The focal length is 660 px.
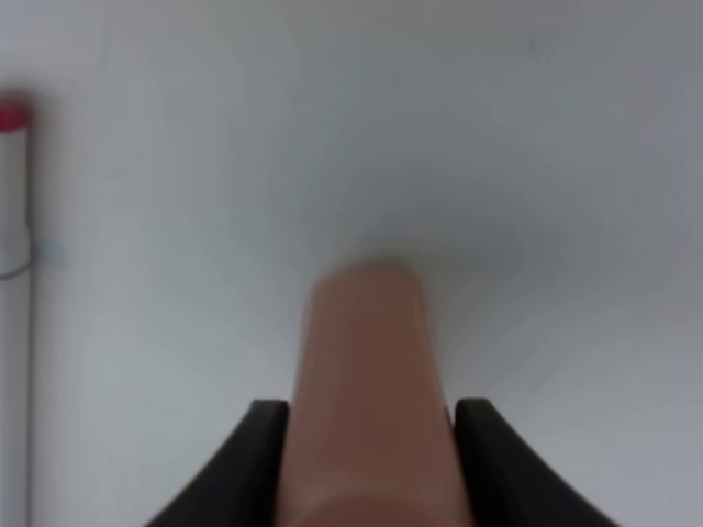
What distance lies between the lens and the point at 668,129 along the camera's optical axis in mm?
160

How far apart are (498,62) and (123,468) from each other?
0.12 metres

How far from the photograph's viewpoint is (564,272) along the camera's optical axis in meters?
0.17

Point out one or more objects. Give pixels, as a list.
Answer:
- bottle [368,363]

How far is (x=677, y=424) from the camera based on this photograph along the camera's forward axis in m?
0.19

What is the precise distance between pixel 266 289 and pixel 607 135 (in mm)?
93

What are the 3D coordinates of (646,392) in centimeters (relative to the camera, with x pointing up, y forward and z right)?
(-3.4, 18.3, 8.1)

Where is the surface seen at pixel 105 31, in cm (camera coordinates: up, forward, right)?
(5.4, 15.2, -5.5)

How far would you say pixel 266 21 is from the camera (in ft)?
0.50

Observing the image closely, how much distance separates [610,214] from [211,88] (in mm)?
102

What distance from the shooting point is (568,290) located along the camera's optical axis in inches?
6.81

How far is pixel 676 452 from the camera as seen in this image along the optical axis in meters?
0.10

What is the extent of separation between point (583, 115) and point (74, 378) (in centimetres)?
14.7

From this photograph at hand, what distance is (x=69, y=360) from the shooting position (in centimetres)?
17.7

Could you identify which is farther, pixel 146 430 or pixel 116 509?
pixel 146 430

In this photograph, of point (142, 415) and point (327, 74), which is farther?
point (142, 415)

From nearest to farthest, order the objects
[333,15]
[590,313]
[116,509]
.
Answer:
[116,509], [333,15], [590,313]

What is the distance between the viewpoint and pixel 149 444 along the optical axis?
0.616 feet
